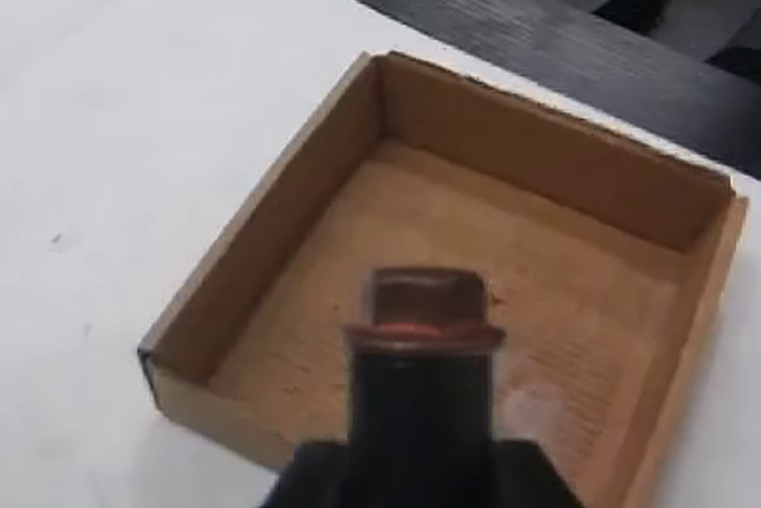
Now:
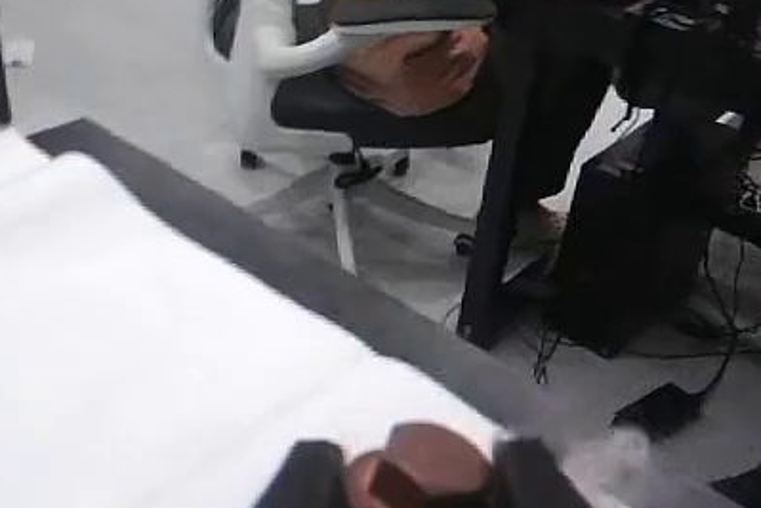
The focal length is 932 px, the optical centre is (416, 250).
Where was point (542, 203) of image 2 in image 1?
out of view
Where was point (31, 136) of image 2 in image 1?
out of view
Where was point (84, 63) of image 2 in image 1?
out of view
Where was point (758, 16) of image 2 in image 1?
out of view
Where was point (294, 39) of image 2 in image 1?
out of view
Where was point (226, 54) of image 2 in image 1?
out of view
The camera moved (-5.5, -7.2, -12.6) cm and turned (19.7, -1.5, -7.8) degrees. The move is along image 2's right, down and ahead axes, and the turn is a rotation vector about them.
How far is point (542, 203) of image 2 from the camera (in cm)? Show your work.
In image 1: out of view, so can't triangulate
Depth ≈ 182.5 cm
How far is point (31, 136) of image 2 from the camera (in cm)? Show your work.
In image 1: out of view, so can't triangulate
Depth ≈ 78.7 cm
